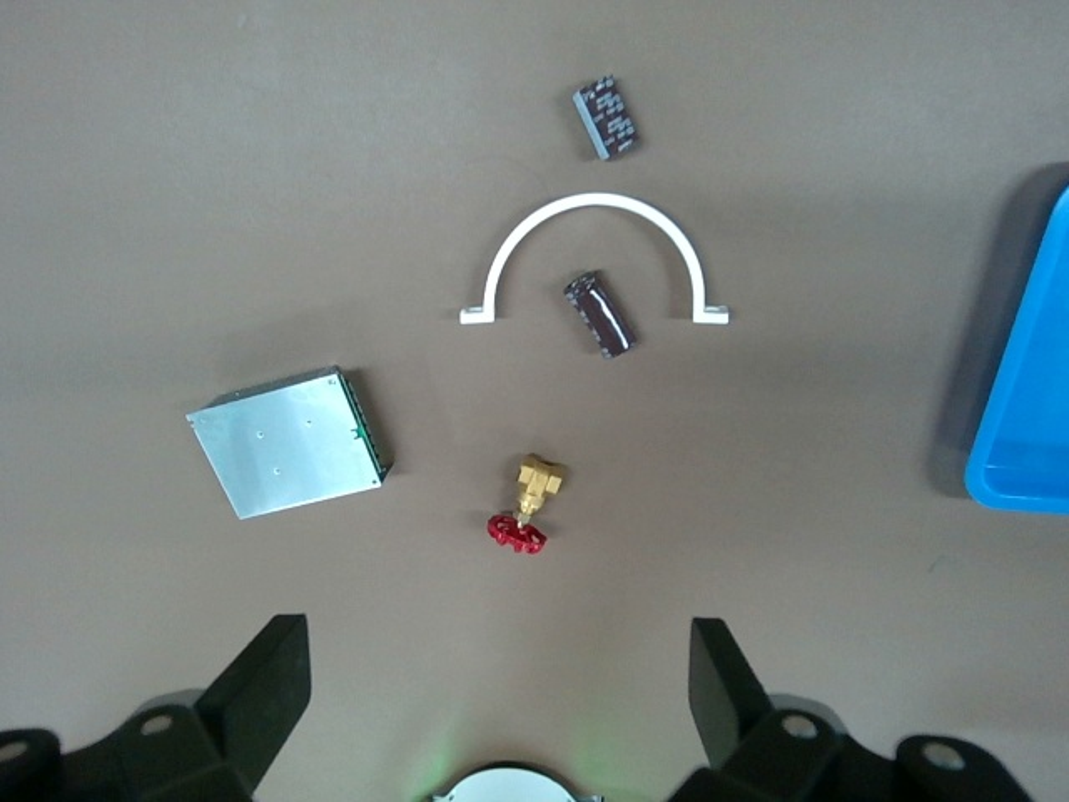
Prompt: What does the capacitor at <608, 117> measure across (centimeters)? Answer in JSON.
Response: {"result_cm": 2.9}

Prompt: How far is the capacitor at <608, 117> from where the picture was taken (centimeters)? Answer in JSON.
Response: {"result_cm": 42.5}

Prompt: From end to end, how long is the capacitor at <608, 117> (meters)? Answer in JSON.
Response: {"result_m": 0.048}

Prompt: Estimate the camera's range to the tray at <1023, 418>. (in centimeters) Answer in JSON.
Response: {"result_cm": 51.4}

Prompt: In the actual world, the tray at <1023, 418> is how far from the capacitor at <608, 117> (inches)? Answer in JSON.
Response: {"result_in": 16.0}

